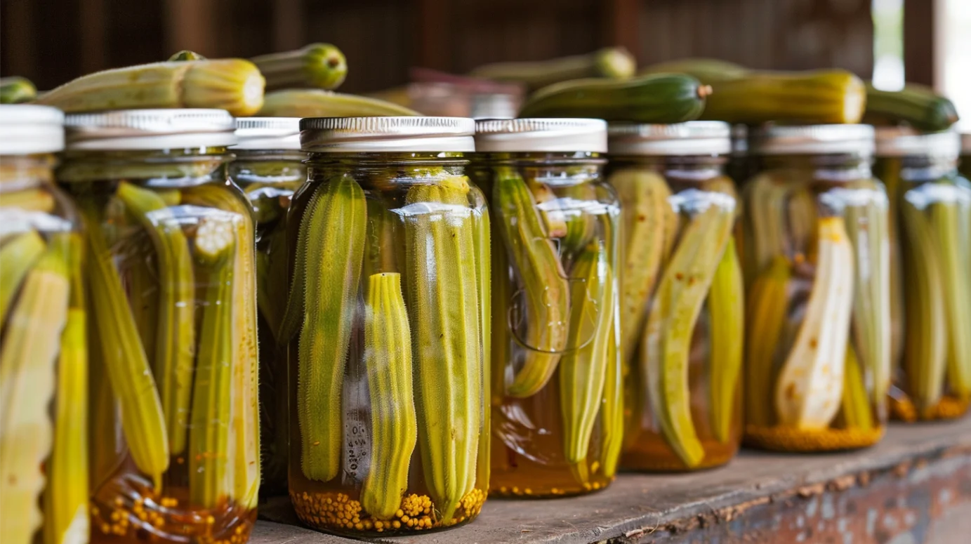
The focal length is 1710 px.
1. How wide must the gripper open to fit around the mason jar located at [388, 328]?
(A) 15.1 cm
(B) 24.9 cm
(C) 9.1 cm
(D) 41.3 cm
C
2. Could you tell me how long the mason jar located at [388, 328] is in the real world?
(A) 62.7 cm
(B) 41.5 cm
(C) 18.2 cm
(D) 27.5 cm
C
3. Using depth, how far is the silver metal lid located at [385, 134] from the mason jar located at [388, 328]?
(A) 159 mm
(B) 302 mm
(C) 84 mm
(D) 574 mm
C
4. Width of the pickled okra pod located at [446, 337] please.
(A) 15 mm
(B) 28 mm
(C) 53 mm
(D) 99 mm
B
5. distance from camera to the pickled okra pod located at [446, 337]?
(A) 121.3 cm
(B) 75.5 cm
B
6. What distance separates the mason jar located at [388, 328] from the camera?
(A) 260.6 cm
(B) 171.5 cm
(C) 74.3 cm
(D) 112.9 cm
C
